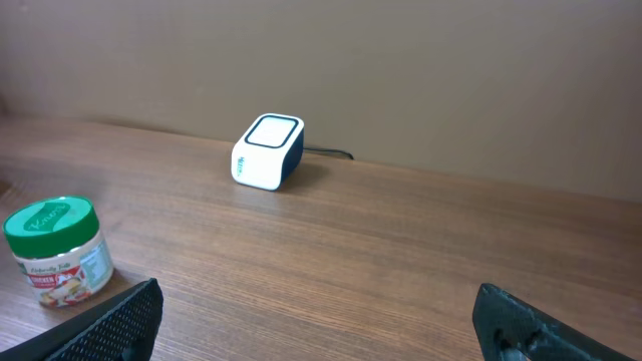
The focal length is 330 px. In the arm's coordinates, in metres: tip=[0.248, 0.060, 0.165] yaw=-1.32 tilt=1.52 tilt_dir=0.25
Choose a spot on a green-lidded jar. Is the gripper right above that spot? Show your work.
Green-lidded jar: at (52, 230)
Where the gripper would land: below the image
Gap right in the image ≈ -0.221 m
Gap up in the image ≈ 0.150 m
Image right, in the arm's axes = (cos(yaw), sin(yaw)) = (cos(-1.32), sin(-1.32)) = (0.248, -0.969)
Image up, in the arm's axes = (-sin(yaw), cos(yaw)) = (0.969, 0.248)
Move = gap right × image right + gap up × image up = -0.221 × (0.248, -0.969) + 0.150 × (0.969, 0.248) = (0.091, 0.251) m
New position = tip + move = (0.248, 0.060) + (0.091, 0.251) = (0.339, 0.311) m
Length of the move = √(0.091² + 0.251²) = 0.267 m
Lined up (within 0.02 m)? 0.267 ≥ 0.02, so no
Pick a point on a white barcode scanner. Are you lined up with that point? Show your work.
White barcode scanner: at (268, 148)
Where the gripper would land: below the image
Gap right in the image ≈ -0.076 m
Gap up in the image ≈ 0.400 m
Image right, in the arm's axes = (cos(yaw), sin(yaw)) = (cos(-1.32), sin(-1.32)) = (0.248, -0.969)
Image up, in the arm's axes = (-sin(yaw), cos(yaw)) = (0.969, 0.248)
Move = gap right × image right + gap up × image up = -0.076 × (0.248, -0.969) + 0.400 × (0.969, 0.248) = (0.369, 0.173) m
New position = tip + move = (0.248, 0.060) + (0.369, 0.173) = (0.617, 0.233) m
Length of the move = √(0.369² + 0.173²) = 0.408 m
Lined up (within 0.02 m)? 0.408 ≥ 0.02, so no
